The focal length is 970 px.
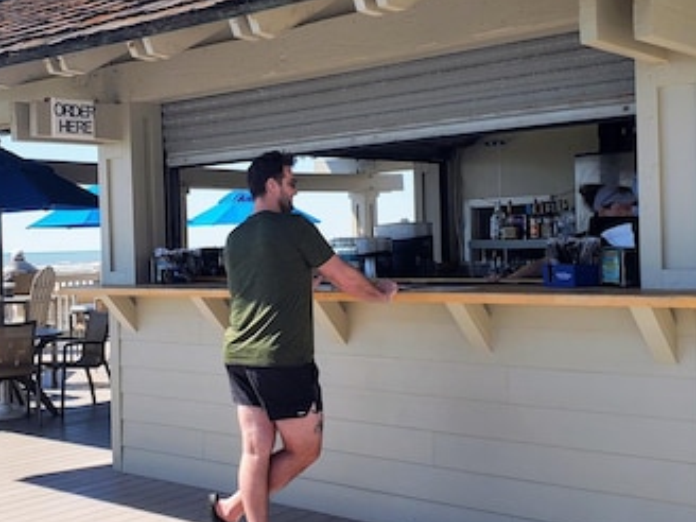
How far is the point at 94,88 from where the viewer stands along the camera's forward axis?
5742 mm

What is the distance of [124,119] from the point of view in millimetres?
5662

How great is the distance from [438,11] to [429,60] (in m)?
0.31

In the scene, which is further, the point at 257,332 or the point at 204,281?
the point at 204,281

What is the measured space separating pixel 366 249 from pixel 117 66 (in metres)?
1.96

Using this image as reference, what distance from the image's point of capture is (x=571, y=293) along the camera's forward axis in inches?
146

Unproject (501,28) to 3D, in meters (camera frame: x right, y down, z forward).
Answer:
(0.65, -0.99, 4.20)

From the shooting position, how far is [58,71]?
491 cm

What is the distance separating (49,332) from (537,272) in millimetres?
4881

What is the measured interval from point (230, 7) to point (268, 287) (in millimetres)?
1170

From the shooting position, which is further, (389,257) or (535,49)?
(389,257)

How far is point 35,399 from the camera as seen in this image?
8191 mm

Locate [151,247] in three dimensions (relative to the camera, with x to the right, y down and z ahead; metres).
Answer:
(-1.18, -0.08, 5.76)

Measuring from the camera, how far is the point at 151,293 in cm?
524

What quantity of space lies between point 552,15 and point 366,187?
295 inches

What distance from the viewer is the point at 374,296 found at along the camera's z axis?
12.7 feet

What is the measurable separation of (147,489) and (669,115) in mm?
3309

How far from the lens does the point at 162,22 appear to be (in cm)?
416

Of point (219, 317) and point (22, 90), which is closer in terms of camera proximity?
point (219, 317)

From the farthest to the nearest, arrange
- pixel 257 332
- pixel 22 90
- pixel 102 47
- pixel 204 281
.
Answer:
pixel 22 90 > pixel 204 281 > pixel 102 47 > pixel 257 332

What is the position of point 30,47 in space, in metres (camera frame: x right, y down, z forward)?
(-1.59, -1.07, 4.71)

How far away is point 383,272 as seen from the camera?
5068 mm

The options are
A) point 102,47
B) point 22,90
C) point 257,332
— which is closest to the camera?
point 257,332
